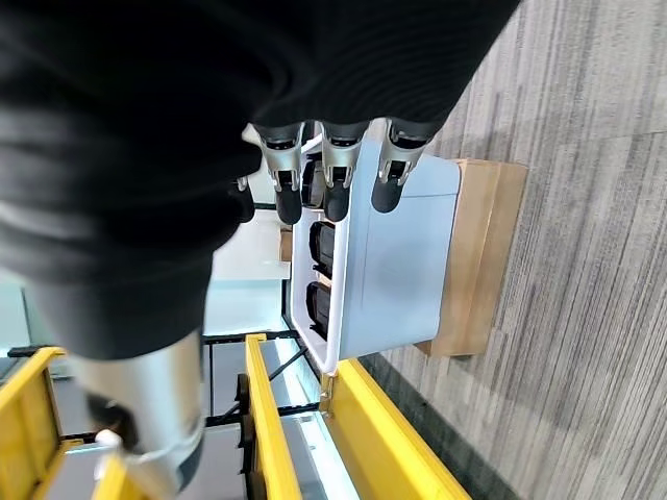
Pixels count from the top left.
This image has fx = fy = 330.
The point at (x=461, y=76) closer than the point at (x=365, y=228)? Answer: yes
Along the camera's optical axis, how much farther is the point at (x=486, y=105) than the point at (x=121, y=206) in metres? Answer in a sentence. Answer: The distance from the camera to the point at (x=486, y=105) minus the distance to the point at (x=121, y=206) comes out to 0.655 meters.
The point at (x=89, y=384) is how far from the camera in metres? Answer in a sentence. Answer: Seen from the camera, the point at (x=89, y=384) lies at a depth of 0.083 meters.
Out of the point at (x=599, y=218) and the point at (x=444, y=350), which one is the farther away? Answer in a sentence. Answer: Comparing the point at (x=599, y=218) with the point at (x=444, y=350), the object at greater depth is the point at (x=444, y=350).
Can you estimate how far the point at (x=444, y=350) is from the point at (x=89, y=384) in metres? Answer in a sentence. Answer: The vector from the point at (x=89, y=384) to the point at (x=444, y=350) has a length of 0.723 meters.
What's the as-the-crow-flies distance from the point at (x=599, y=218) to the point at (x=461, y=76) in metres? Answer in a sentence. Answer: The estimated distance from the point at (x=461, y=76) to the point at (x=599, y=218) is 0.605 meters.
